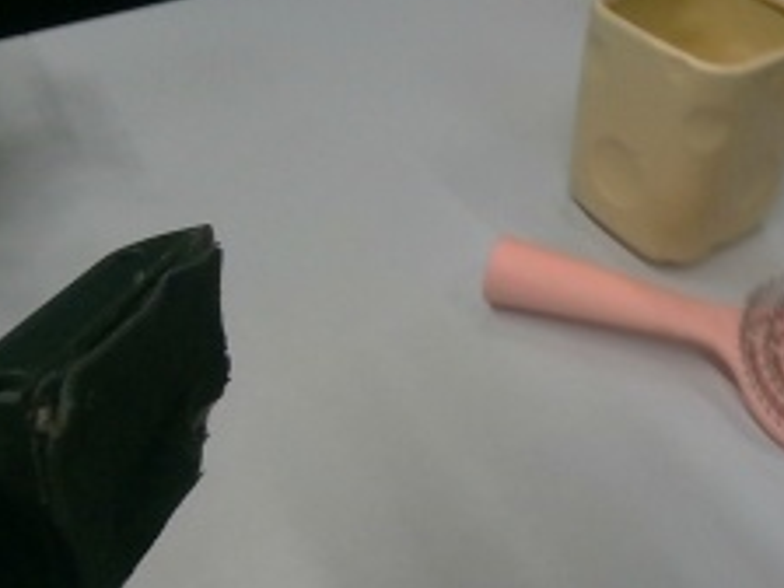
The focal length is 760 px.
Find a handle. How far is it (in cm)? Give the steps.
Location: (547, 285)
Endpoints: (487, 267), (735, 327)
Apparent size = √((735 − 487)² + (327 − 267)²) = 255 px
Physical size ≈ 10.2 cm
Depth = focal length × physical size / apparent size = 760 × 10.2 / 255 = 30.4 cm
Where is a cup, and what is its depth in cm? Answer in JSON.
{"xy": [733, 22], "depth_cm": 35.0}
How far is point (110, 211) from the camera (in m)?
0.38
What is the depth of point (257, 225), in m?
0.37
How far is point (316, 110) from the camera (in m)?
0.45
